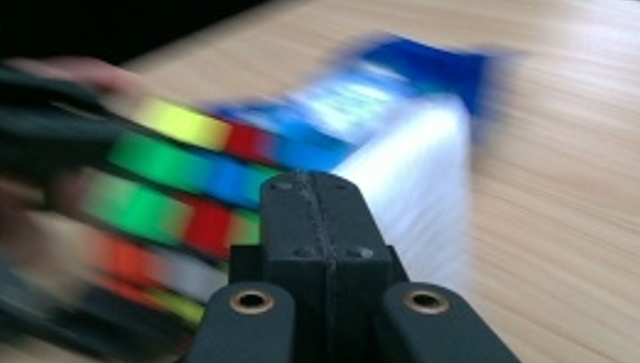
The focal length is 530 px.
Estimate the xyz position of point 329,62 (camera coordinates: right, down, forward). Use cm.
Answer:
(0.7, -9.9, 44.7)

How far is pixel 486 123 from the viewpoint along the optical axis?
351mm

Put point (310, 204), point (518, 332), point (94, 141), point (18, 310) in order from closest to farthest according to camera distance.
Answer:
point (310, 204), point (18, 310), point (94, 141), point (518, 332)

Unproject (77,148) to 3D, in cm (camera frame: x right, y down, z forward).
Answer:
(-8.3, -1.1, 17.4)

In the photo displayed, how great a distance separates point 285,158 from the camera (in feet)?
0.52

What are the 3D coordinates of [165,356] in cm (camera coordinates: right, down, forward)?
(-4.2, 4.8, 14.1)

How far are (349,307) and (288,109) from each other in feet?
0.82

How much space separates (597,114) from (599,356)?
0.18m

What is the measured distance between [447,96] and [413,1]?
216 mm

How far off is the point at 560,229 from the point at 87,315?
22.6 cm

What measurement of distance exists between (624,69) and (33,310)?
396 millimetres

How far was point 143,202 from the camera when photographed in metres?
0.14

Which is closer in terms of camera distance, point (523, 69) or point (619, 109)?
point (619, 109)

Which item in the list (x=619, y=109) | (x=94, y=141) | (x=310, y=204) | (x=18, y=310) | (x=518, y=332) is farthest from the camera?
(x=619, y=109)

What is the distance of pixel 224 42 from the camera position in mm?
509

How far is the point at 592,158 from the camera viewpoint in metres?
0.32

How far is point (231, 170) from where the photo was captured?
149 mm

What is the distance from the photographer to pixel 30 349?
241 millimetres

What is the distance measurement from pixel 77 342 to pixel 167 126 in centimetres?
6.6

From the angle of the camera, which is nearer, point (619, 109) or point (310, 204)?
point (310, 204)

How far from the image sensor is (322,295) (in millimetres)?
78

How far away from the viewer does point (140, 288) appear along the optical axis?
0.14m
